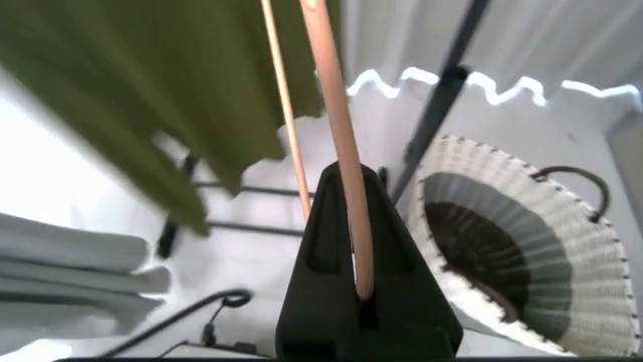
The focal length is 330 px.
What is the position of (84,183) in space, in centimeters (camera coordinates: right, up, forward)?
(-89.8, -1.2, 122.6)

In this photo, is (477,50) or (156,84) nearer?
(156,84)

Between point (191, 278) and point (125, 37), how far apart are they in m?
0.900

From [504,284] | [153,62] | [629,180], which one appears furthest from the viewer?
[629,180]

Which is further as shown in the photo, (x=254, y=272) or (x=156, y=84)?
(x=254, y=272)

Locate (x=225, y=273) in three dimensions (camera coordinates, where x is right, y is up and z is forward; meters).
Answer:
(-0.312, -0.308, 1.075)

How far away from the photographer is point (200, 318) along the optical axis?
3.313 ft

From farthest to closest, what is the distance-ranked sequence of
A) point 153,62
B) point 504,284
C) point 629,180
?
point 629,180
point 504,284
point 153,62

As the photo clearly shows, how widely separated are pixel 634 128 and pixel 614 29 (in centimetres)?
38.8

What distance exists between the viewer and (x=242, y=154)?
0.648 meters

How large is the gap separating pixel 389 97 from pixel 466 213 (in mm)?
578

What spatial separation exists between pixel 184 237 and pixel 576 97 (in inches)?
64.96

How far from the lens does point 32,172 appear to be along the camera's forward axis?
4.092 feet

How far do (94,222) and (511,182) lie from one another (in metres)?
1.351

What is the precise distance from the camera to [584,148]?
123.5 cm

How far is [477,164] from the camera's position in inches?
30.73

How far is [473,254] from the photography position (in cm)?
97.7

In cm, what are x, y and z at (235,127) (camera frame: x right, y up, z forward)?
(-14.9, 9.5, 57.5)

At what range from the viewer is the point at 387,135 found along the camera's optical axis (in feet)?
4.062

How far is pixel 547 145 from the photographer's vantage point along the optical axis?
1242 millimetres

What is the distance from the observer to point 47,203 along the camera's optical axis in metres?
1.201

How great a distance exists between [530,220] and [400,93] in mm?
708

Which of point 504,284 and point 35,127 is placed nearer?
point 504,284
